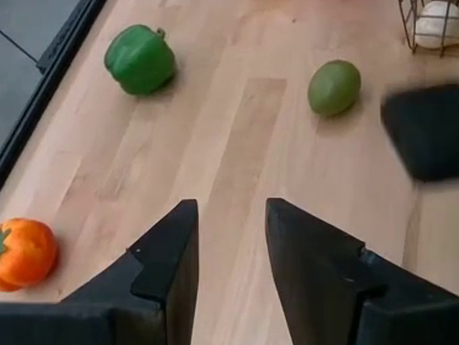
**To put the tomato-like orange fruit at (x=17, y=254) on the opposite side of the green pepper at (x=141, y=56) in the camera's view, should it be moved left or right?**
right

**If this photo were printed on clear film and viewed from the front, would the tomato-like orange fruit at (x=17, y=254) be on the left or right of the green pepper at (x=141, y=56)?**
left

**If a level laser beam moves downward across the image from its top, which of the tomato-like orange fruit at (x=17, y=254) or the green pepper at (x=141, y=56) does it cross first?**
the green pepper

